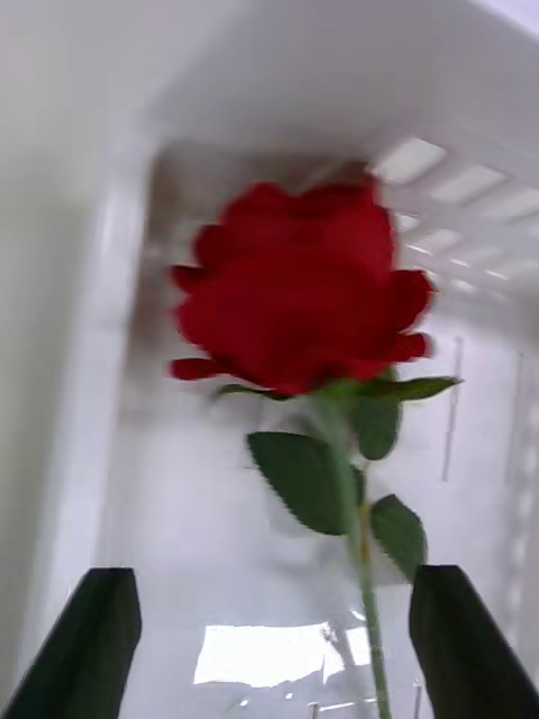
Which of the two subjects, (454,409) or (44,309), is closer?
(44,309)

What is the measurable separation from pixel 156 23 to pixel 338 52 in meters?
0.119

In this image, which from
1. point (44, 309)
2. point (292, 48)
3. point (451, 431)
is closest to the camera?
point (292, 48)

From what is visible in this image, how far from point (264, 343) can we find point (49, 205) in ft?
0.342

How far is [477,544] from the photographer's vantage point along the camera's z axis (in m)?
0.243

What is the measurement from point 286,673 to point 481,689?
14.8 cm

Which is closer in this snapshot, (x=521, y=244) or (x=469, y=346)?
(x=521, y=244)

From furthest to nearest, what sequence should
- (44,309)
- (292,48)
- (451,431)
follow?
(451,431)
(44,309)
(292,48)

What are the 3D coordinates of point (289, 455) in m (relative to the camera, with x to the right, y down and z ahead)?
(0.011, 0.040, 0.186)

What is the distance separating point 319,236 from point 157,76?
0.118 meters

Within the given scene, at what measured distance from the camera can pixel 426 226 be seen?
0.587 feet

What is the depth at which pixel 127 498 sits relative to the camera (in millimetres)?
178

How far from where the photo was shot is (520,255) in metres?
0.196

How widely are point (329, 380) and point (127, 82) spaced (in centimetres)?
14.7

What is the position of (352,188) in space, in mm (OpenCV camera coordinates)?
(28, -56, 141)

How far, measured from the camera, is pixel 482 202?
15.8cm

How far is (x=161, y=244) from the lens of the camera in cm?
18.4

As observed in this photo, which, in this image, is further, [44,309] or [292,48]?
[44,309]

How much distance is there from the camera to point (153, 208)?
170 mm

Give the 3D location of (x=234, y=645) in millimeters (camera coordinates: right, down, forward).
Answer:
(-13, 124, 190)

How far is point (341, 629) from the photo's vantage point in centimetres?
20.8

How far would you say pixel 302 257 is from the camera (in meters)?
0.122

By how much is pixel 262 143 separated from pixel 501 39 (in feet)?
0.220
